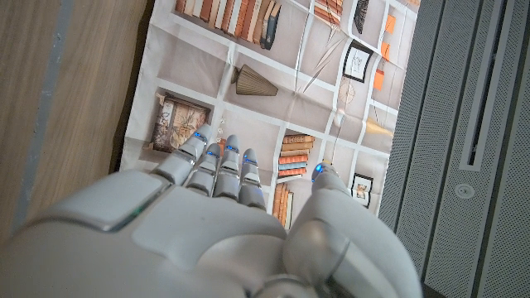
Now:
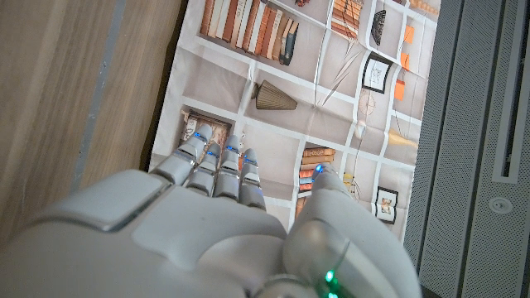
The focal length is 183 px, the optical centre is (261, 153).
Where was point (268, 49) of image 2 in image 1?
[249, 31]
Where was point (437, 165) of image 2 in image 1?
[413, 153]
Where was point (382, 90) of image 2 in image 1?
[362, 79]
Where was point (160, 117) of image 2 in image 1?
[133, 99]
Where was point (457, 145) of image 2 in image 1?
[431, 134]
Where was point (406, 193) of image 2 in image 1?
[380, 179]
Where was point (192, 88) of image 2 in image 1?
[168, 70]
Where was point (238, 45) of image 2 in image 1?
[217, 26]
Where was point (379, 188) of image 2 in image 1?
[356, 174]
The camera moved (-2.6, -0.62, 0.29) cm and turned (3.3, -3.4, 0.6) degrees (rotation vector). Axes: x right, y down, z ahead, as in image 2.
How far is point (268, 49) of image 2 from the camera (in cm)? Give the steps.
Same point in image 1: (249, 31)
Lens distortion: small, but non-square pixels can throw off triangulation
Depth by eye: about 50.8 cm
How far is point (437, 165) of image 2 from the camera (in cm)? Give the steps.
Same point in image 1: (413, 153)
Lens distortion: small
Without the rotation = (413, 153) rotated by (-3.3, 3.4, -0.6) degrees = (433, 162)
Shift in x = 433 - 437 = -4 px, too small to triangulate
Depth by eye: about 109.7 cm
